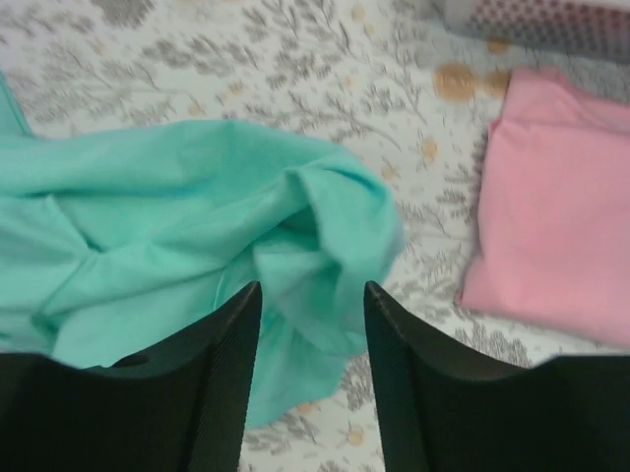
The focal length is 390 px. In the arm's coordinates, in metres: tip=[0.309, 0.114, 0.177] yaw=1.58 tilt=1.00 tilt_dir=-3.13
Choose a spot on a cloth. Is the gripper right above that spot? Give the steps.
Cloth: at (549, 267)
Spot straight below the gripper: (317, 290)
Error right in the picture: about 0.178 m
Error up in the picture: about 0.016 m
Picture right, in the arm's axes = (cos(yaw), sin(yaw)) = (cos(1.58), sin(1.58)) = (-0.009, 1.000)
Picture up, in the arm's axes = (-sin(yaw), cos(yaw)) = (-1.000, -0.009)
Move = error right * picture right + error up * picture up = 0.178 * (-0.009, 1.000) + 0.016 * (-1.000, -0.009) = (-0.018, 0.178) m
Target = tip + move = (0.309, 0.114) + (-0.018, 0.178) = (0.291, 0.292) m
Length of the move = sqrt((-0.018)^2 + 0.178^2) = 0.179 m
Lined up (within 0.02 m)? 0.179 >= 0.02, so no
